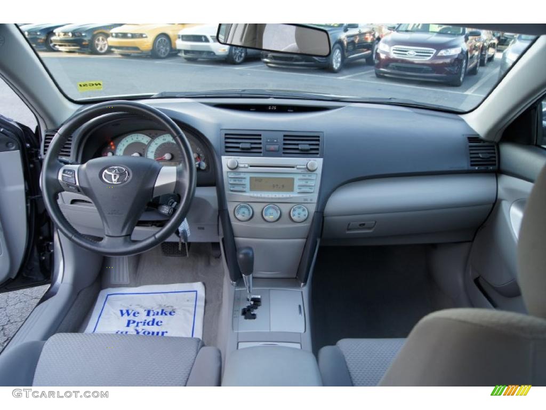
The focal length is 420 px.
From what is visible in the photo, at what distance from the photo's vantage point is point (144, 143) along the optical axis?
7.59 feet

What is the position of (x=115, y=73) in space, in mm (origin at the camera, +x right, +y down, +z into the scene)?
(-1037, -864, 2805)

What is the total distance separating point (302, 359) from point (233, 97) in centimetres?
147

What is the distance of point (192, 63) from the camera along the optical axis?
275 centimetres

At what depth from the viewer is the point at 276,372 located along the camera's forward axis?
1.27 meters

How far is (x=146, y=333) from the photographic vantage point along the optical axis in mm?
2508

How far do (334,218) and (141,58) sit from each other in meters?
1.67

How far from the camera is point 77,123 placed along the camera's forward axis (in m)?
1.78

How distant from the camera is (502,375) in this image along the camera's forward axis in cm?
65

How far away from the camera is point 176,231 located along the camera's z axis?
228 centimetres

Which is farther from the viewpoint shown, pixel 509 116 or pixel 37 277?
pixel 37 277

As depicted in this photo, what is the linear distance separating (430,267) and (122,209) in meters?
2.11

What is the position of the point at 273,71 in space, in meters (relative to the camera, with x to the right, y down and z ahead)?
(0.00, -0.79, 2.52)

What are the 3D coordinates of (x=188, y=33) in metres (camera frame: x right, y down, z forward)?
(-0.48, -0.96, 2.39)

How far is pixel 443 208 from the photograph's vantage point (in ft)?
7.72

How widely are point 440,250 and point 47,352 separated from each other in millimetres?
2324

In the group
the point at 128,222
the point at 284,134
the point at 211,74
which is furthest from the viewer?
the point at 211,74

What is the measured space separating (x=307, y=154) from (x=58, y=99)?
136 centimetres

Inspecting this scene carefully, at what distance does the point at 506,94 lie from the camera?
2.02 m

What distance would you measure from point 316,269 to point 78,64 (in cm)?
204

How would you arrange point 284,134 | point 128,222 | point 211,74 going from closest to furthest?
1. point 128,222
2. point 284,134
3. point 211,74

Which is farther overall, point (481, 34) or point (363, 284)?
point (363, 284)
